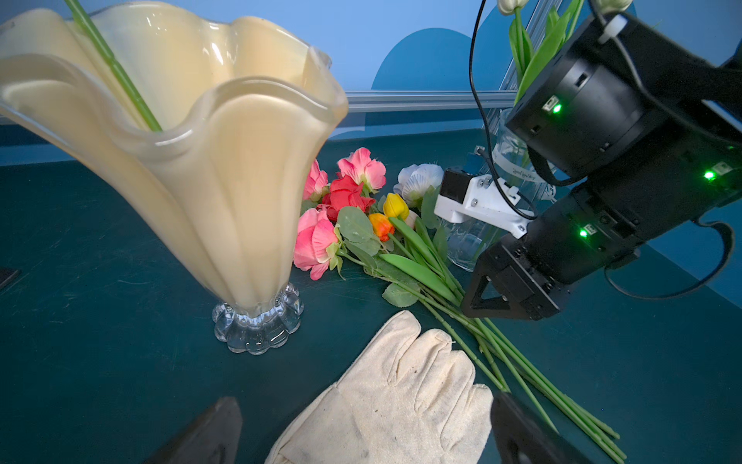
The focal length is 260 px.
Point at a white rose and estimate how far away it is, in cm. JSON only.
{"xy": [418, 178], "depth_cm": 39.6}
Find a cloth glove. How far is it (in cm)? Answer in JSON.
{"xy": [403, 410], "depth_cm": 24.0}
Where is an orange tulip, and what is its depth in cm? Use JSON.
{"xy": [382, 226], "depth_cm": 34.6}
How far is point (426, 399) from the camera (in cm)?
24.8
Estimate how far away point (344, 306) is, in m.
0.30
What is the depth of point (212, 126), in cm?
9.2
